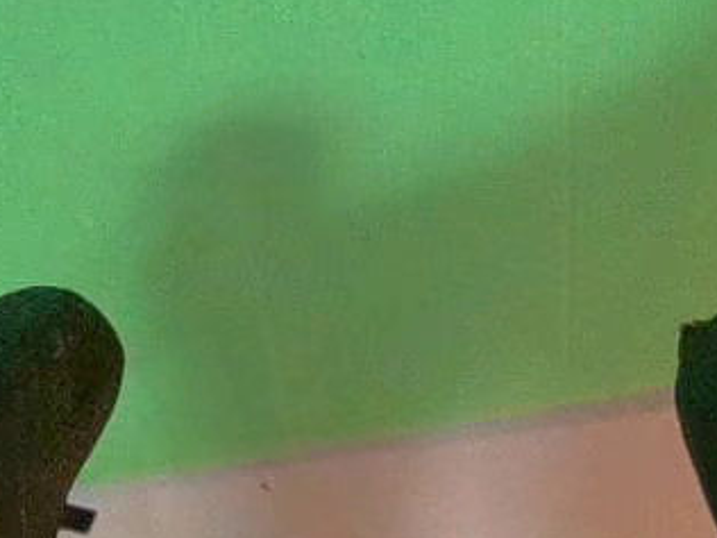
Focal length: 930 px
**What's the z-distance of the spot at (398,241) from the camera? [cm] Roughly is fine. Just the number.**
35

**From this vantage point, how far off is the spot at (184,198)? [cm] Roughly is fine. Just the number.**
33

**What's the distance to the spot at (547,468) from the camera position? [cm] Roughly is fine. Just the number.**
43

